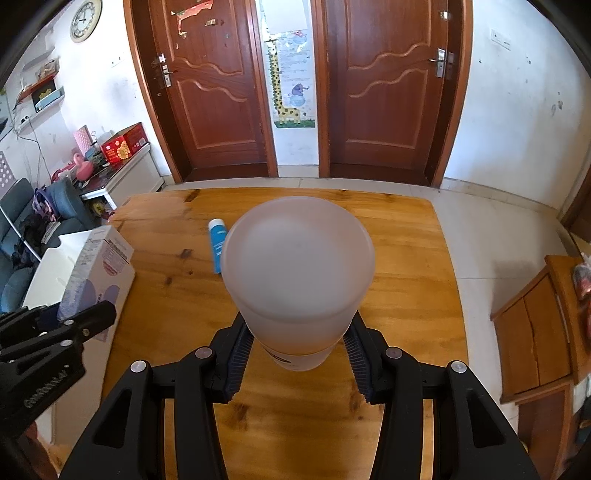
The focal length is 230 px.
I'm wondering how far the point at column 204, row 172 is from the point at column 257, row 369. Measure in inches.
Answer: 73.9 inches.
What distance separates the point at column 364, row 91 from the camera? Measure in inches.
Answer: 44.9 inches.
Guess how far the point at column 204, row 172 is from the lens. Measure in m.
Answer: 1.722 meters.
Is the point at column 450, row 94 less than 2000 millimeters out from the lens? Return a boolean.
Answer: True
